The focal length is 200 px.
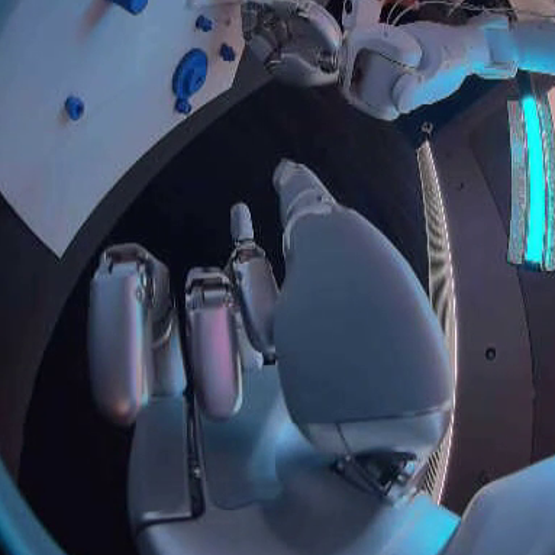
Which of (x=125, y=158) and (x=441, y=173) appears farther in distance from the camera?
(x=441, y=173)

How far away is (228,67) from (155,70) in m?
0.183

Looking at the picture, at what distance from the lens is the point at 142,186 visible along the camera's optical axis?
0.948 feet

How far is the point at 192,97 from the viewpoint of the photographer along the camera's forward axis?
0.804 feet

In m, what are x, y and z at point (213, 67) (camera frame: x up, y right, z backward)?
(0.271, -0.112, -0.235)

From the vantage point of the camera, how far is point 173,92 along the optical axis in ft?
0.640

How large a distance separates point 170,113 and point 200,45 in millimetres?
92

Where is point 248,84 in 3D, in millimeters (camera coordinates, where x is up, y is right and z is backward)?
(413, -87, -419)

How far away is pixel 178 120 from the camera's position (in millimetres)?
256

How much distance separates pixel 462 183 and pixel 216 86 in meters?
2.201

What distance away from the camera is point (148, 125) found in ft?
0.650

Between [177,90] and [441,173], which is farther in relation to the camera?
[441,173]

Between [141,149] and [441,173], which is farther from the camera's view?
[441,173]

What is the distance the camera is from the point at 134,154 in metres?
0.206

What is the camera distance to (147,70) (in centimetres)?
13.4

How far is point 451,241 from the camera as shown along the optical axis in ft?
4.121

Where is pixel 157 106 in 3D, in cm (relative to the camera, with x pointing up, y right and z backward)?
(17.4, -16.4, -18.9)

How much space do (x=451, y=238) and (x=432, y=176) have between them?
78.6cm

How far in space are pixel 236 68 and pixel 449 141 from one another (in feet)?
8.587

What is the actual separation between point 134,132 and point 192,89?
92mm

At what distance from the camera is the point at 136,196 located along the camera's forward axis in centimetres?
30.3
